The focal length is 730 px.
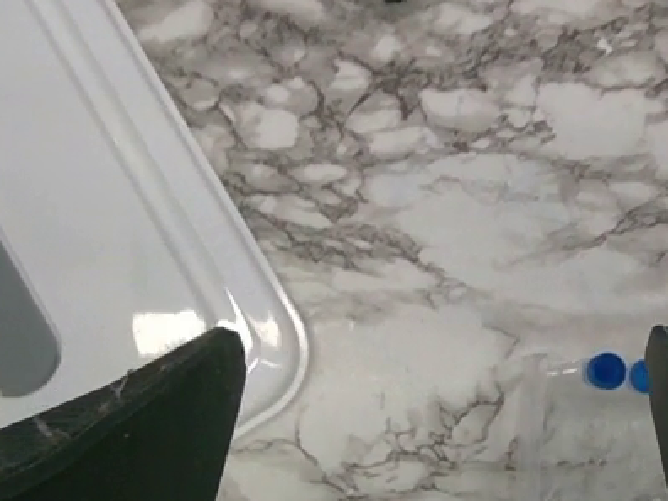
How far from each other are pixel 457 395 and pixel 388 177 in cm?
10.9

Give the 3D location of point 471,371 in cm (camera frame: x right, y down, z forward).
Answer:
(6.4, 5.7, 33.6)

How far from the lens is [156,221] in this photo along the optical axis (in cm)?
34.9

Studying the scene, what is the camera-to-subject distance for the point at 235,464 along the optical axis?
340mm

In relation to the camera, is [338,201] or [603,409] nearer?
[603,409]

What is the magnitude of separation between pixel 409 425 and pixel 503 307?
0.070 m

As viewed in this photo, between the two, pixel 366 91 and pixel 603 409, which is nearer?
pixel 603 409

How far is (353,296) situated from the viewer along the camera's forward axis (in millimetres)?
348

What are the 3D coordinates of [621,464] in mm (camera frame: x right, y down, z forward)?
(133, 100, 321)

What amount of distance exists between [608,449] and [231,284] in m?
0.188

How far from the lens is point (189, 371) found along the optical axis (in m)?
0.126

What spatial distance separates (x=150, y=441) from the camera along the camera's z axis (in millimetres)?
112

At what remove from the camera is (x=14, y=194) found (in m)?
0.356

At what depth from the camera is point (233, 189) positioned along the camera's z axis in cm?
36.3

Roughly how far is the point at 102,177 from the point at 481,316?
0.183 metres

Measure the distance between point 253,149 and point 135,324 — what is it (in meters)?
0.097

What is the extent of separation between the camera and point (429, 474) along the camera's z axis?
1.082ft

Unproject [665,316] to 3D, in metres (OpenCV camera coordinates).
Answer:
(0.159, 0.032, 0.331)

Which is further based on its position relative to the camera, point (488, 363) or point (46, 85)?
point (46, 85)

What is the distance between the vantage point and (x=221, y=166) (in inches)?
14.41

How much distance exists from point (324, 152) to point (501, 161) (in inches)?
3.40
